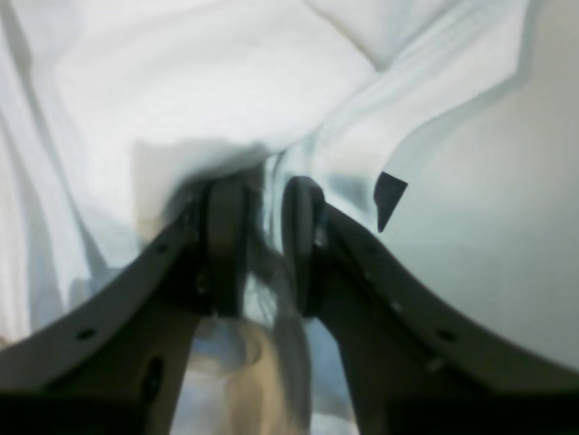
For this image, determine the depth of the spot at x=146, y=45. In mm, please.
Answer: Approximately 103 millimeters.
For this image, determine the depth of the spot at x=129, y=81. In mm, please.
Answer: Approximately 106 millimeters.
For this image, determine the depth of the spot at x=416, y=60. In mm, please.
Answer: Approximately 113 millimeters.
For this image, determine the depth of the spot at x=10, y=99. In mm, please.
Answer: Approximately 102 millimeters.
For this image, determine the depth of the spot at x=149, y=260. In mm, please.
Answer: Approximately 79 millimeters.
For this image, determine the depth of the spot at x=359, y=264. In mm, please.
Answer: Approximately 75 millimeters.
